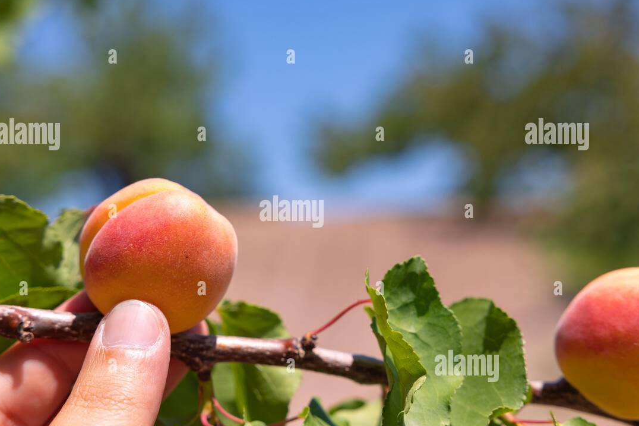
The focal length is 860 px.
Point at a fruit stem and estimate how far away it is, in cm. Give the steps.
Pixel: (333, 320)
Opposite edges: (302, 340), (370, 299)
Apparent span = √((370 − 302)² + (340 − 299)²) = 79 px
Real span ≈ 2.4 cm
Depth = focal length × real span / apparent span = 860 × 2.4 / 79 = 26.1 cm
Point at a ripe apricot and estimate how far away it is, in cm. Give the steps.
Pixel: (159, 251)
Opposite edges: (82, 233), (231, 270)
Apparent span = √((231 − 82)² + (270 − 233)²) = 154 px
Real span ≈ 4.5 cm
Depth = focal length × real span / apparent span = 860 × 4.5 / 154 = 25.1 cm
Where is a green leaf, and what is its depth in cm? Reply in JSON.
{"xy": [412, 360], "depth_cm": 22.9}
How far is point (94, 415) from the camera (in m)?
0.23
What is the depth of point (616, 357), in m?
0.27
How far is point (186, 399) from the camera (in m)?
0.29
